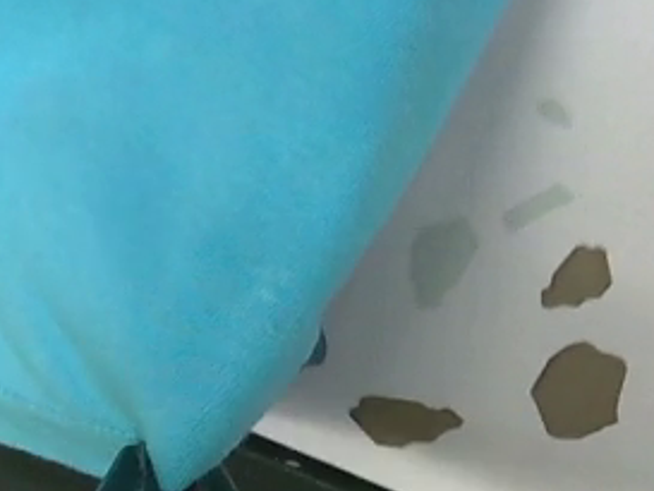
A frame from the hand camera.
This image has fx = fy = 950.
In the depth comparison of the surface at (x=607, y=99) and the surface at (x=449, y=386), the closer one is the surface at (x=607, y=99).
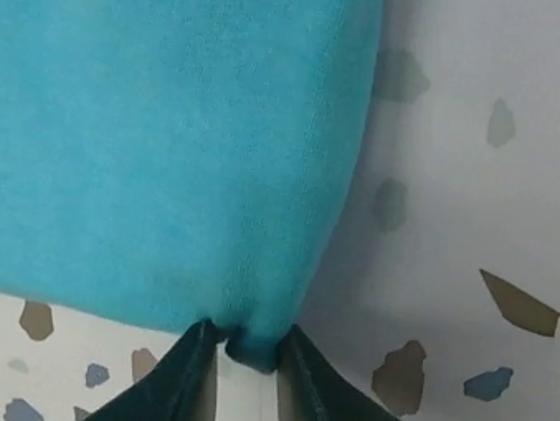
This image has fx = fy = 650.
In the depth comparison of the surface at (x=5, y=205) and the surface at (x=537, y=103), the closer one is the surface at (x=537, y=103).
